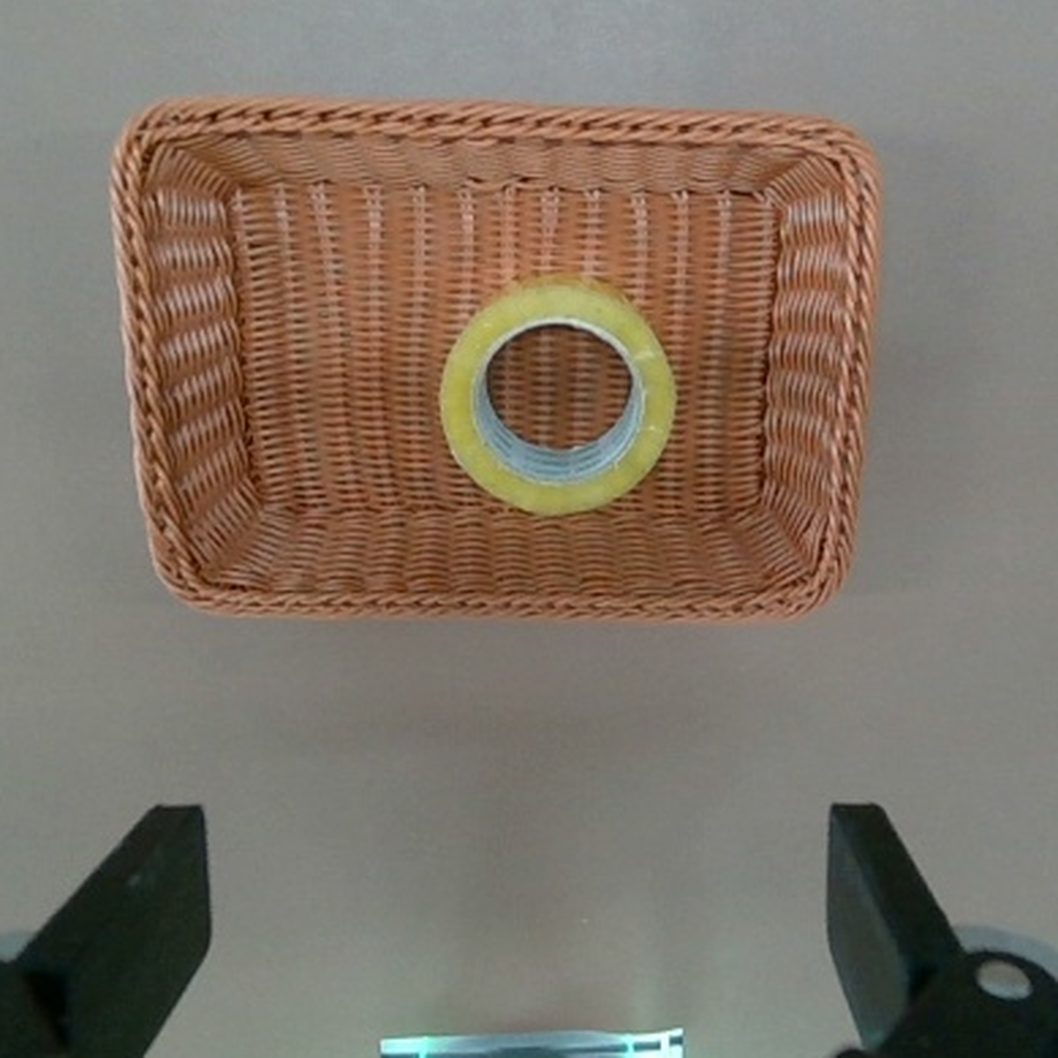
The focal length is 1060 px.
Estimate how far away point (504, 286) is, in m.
0.538
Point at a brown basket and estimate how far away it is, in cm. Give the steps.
Pixel: (311, 243)
Edges: (129, 354), (866, 364)
Size in pixels = √((866 - 129)² + (364 - 354)²) = 737 px
Physical size ≈ 34.2 cm
Depth = focal length × physical size / size in pixels = 1060 × 34.2 / 737 = 49.2 cm
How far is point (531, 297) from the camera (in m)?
0.493
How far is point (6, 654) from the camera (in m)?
0.584
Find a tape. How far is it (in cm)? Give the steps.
Pixel: (539, 480)
Edges: (475, 315), (641, 480)
Size in pixels = √((641 - 475)² + (480 - 315)²) = 234 px
Physical size ≈ 11.3 cm
Depth = focal length × physical size / size in pixels = 1060 × 11.3 / 234 = 51.2 cm
